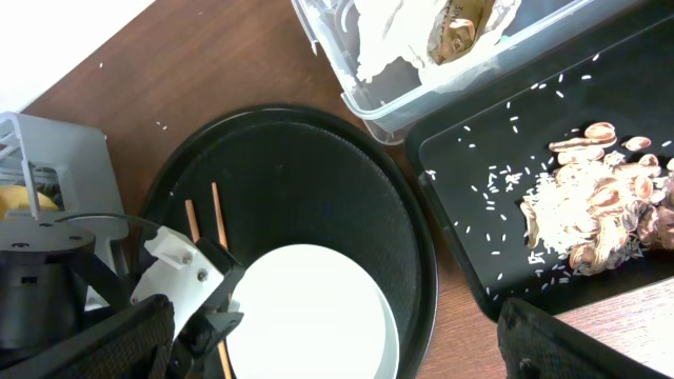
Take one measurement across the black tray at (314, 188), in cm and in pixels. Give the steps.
Actual size ≈ 31.9 cm
Edge pixels: (193, 136), (436, 289)
Size in the image = √((436 − 193)² + (289 − 136)²) = 287 px
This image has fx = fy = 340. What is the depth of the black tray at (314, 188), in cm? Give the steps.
Distance from the camera = focal length × actual size / size in the image = 340 × 31.9 / 287 = 37.8 cm
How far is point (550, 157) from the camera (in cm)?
29.7
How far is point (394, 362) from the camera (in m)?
0.32
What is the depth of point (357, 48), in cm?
35.7
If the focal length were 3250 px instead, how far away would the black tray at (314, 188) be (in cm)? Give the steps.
Distance from the camera = focal length × actual size / size in the image = 3250 × 31.9 / 287 = 361.2 cm
